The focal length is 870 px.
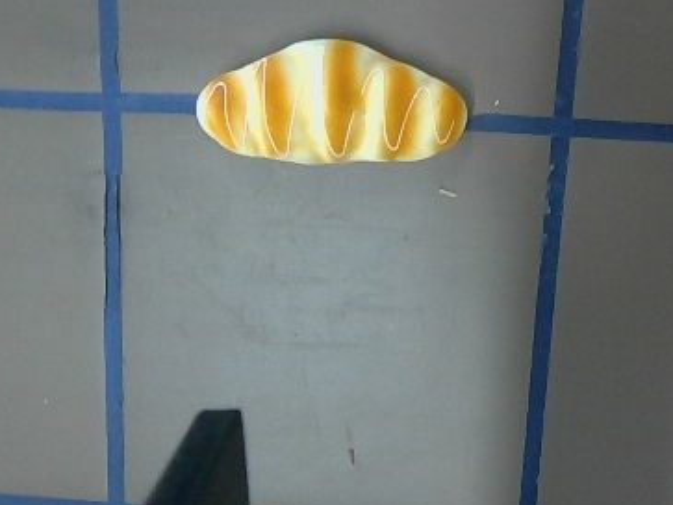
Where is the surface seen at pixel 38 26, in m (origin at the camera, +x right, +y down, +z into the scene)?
(-0.155, -0.118, 0.470)

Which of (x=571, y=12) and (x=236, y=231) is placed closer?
(x=571, y=12)

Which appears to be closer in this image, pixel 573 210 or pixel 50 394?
pixel 573 210

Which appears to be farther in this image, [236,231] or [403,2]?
[236,231]

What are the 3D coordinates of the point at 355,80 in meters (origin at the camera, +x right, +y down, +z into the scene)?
(0.009, -0.083, 0.420)

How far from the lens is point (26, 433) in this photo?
1.743 feet

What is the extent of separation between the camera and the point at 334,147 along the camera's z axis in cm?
42.8

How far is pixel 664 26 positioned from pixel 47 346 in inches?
14.93

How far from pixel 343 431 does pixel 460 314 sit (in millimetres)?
97

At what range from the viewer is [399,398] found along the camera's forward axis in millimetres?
491

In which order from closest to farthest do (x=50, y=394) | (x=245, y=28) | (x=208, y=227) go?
1. (x=245, y=28)
2. (x=208, y=227)
3. (x=50, y=394)

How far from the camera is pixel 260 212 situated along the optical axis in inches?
18.75

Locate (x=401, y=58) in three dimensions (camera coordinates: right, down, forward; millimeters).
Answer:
(33, -100, 443)

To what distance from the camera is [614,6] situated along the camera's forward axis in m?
0.420

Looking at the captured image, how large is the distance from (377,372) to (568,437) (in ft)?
0.373

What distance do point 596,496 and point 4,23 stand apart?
41.2 centimetres

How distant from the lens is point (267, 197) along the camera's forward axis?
47.3 centimetres

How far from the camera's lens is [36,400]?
52.5cm

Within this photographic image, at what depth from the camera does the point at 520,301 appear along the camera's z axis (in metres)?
0.466

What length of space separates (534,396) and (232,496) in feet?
1.198

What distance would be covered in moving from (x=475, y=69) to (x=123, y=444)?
0.294 meters

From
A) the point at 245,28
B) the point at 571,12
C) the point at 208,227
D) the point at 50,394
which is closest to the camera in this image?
the point at 571,12

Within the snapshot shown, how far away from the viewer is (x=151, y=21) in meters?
0.460
